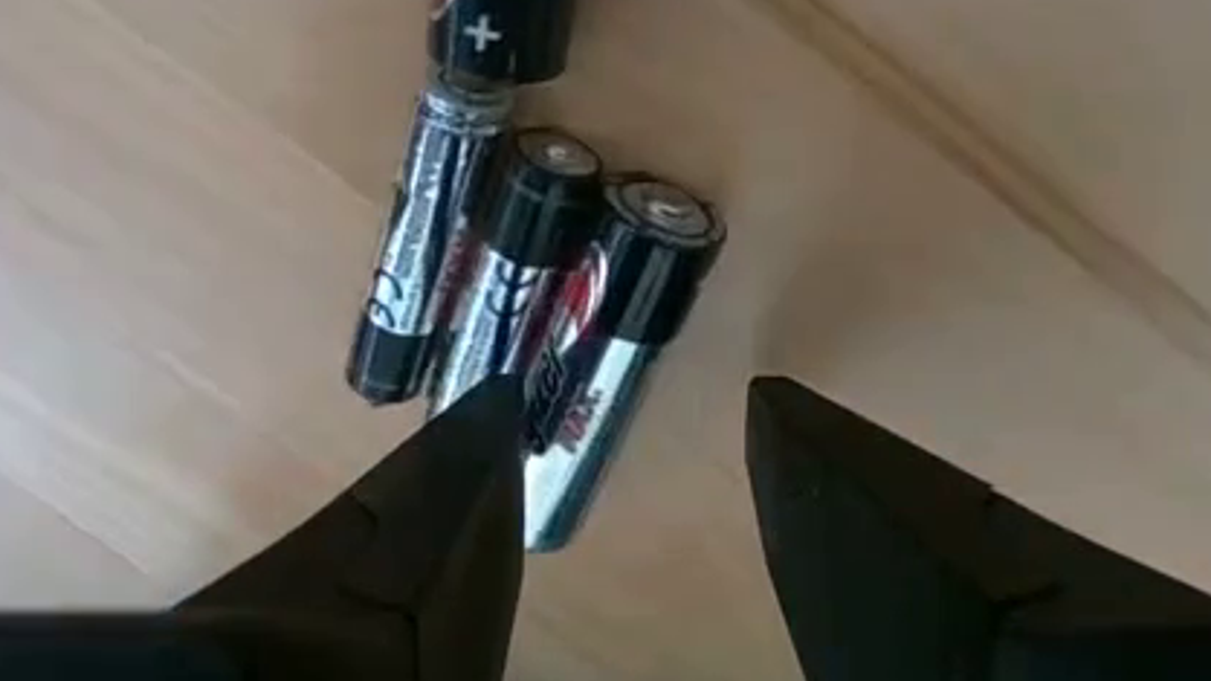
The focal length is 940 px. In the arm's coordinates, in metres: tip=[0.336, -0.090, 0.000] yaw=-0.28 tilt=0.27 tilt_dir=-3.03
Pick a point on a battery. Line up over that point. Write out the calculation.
Battery: at (604, 340)
Where the gripper would land: (670, 379)
Error right in the picture: about -0.006 m
Error up in the picture: about 0.012 m
Picture right, in the arm's axes = (cos(yaw), sin(yaw)) = (cos(-0.28), sin(-0.28)) = (0.961, -0.276)
Picture up, in the arm's axes = (-sin(yaw), cos(yaw)) = (0.276, 0.961)
Move = error right * picture right + error up * picture up = -0.006 * (0.961, -0.276) + 0.012 * (0.276, 0.961) = (-0.002, 0.013) m
New position = tip + move = (0.336, -0.090) + (-0.002, 0.013) = (0.334, -0.077) m
Length of the move = sqrt((-0.002)^2 + 0.013^2) = 0.013 m
Already lined up (within 0.02 m)? 0.013 < 0.02, so yes
